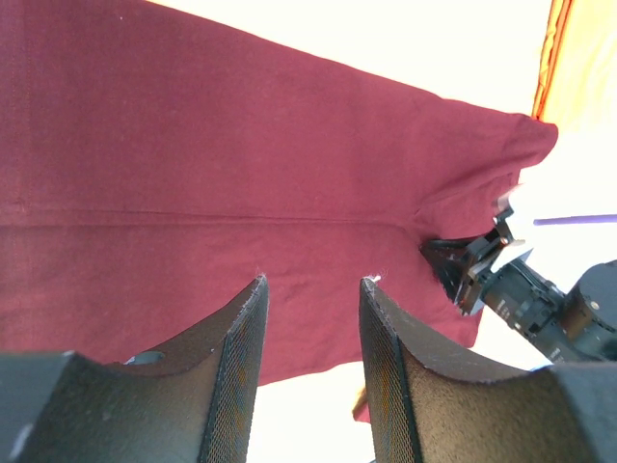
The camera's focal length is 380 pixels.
Is it more than 10 inches from the camera to the surface at [310, 157]? yes
What's the as-the-crow-flies distance from the surface at [310, 157] to the surface at [20, 215]? Measure in inches. ~9.0 inches
How much distance separates the camera from the surface at [20, 215]? Measure in inches. ~9.5 inches
Camera distance of the surface at [546, 66]? Measure in inches. ~20.9 inches
Which is at less depth: the surface at [79, 141] or the surface at [256, 90]? the surface at [79, 141]
Which one's nearer, the surface at [294, 101] or the surface at [198, 427]? the surface at [198, 427]
distance the surface at [546, 66] and the surface at [256, 90]
Measure in inches. ~17.8 inches
Between the surface at [294, 101] and the surface at [198, 427], what's the distance? Measure in inches. ~12.2 inches
